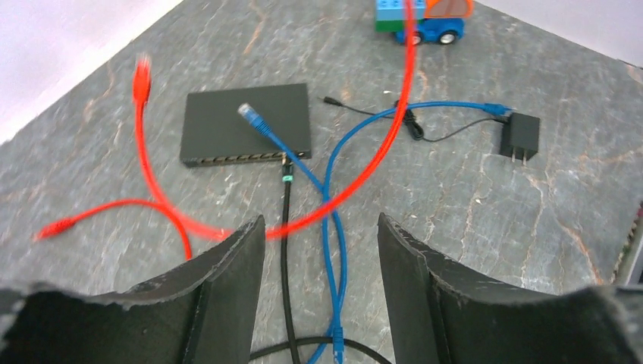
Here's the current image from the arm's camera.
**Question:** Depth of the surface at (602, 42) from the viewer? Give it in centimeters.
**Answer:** 47.3

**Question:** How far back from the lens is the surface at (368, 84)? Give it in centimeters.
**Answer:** 45.7

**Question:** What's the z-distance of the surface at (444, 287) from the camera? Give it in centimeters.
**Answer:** 7.0

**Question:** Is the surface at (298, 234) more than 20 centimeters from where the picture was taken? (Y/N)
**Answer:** Y

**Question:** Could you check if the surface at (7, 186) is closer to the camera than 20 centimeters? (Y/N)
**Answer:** N

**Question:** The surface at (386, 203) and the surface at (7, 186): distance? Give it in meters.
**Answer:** 0.477

